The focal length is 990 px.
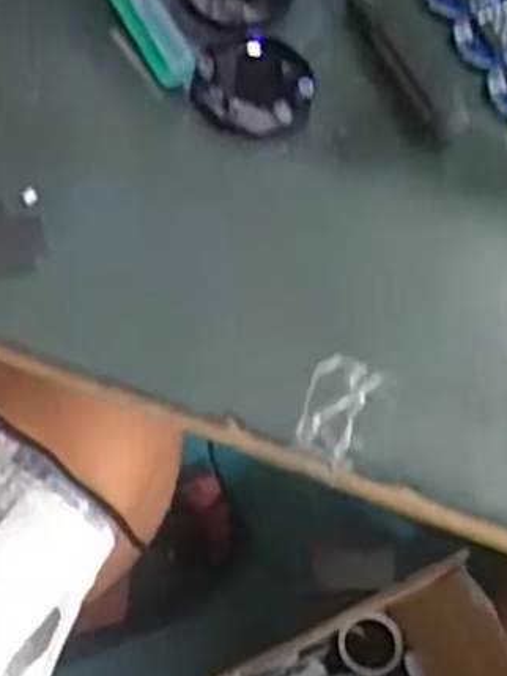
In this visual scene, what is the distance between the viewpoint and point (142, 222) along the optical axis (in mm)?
302

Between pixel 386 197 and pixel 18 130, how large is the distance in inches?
4.59

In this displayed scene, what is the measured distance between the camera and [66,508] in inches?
18.64

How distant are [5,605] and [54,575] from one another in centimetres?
3.0

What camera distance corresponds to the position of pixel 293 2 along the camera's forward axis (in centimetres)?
33.6

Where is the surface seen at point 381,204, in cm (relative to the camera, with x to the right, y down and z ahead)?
(3.9, -4.1, 31.4)

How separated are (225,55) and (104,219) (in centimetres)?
6.7

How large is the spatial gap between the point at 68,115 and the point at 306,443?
5.06 inches

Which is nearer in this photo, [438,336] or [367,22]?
[438,336]

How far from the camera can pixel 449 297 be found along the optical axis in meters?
0.305

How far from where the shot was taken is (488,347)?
301 mm

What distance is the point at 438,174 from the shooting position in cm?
31.8

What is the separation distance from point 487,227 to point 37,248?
138mm

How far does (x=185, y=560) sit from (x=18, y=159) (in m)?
0.720

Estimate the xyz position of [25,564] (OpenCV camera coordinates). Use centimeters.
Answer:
(-10.9, 10.9, 45.9)

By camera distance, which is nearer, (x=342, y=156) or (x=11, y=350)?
(x=11, y=350)

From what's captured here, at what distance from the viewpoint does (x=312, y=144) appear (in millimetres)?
318

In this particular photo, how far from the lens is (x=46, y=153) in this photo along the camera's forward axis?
0.304 m

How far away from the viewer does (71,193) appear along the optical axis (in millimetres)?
302

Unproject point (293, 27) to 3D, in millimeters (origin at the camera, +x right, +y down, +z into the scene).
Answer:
(12, -101, 334)
